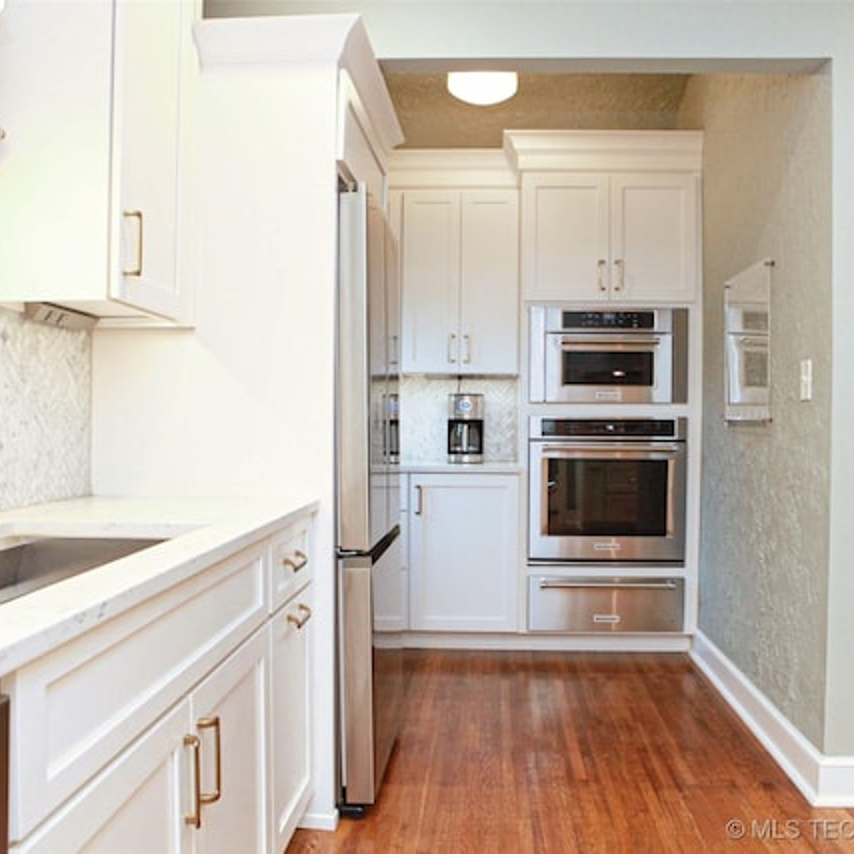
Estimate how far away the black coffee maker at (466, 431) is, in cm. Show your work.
Opposite edges: (466, 392), (466, 462)
Actual size ~ 35.5 cm
Size in the image = 462 - 392 = 70 px
Focal length ~ 740 px
Depth = focal length * actual size / size in the image = 740 * 35.5 / 70 = 375.3 cm
